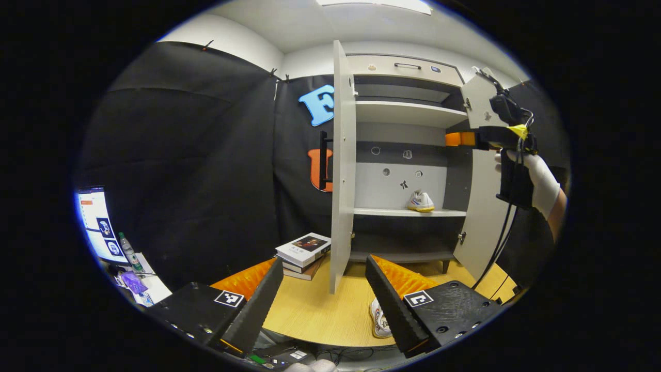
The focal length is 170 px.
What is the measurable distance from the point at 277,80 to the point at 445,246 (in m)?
1.536

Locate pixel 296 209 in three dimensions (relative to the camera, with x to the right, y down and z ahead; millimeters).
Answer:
(-209, 156, 1023)

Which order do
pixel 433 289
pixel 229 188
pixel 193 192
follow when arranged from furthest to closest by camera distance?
1. pixel 229 188
2. pixel 193 192
3. pixel 433 289

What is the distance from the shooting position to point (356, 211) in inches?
21.19

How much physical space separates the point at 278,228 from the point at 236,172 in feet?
1.666

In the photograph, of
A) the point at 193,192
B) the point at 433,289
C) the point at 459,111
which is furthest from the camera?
the point at 193,192

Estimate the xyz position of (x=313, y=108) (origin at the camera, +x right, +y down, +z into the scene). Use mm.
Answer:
(-101, -584, 961)

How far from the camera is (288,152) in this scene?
987 millimetres

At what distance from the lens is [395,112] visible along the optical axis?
536mm

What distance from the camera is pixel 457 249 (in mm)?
450

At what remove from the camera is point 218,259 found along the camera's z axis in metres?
0.650

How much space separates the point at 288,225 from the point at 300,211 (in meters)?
0.141

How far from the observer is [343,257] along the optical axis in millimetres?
408

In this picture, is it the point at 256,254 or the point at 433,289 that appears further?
the point at 256,254

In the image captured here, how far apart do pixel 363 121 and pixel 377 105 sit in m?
0.197

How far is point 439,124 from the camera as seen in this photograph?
57.2cm

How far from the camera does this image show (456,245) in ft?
1.522

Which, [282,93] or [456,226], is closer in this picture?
[456,226]

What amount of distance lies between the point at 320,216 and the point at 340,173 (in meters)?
0.760

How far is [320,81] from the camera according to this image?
36.20 inches

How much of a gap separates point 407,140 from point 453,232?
1.659 feet

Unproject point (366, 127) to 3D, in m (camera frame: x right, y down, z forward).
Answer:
(0.173, -0.319, 0.708)
